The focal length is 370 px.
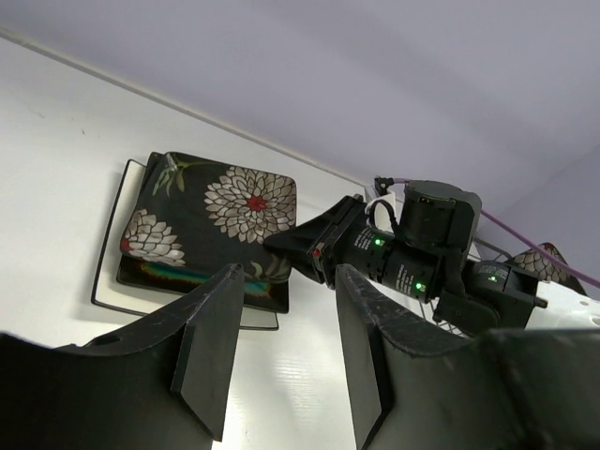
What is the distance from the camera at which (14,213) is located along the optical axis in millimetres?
375

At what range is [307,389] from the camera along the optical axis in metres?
0.44

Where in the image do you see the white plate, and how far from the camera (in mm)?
[106,272], 382 mm

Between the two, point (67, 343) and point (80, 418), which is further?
point (67, 343)

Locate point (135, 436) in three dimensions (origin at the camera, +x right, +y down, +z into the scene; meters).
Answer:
(-0.028, 0.035, 0.062)

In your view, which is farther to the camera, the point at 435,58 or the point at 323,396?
the point at 435,58

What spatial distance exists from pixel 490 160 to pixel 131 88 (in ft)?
2.53

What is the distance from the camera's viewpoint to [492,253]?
3.218 feet

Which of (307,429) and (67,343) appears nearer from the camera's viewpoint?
(67,343)

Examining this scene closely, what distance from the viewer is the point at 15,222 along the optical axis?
1.214 feet

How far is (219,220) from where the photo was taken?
0.46m

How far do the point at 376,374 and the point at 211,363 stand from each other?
0.05 metres

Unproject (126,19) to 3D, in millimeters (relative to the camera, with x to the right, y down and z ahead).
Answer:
(-268, -321, 551)

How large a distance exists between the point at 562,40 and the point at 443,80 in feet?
0.69

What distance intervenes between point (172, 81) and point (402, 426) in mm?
684

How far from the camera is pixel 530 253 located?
2.113ft

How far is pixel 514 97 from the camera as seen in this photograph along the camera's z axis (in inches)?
28.62

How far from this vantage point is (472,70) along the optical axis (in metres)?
0.68
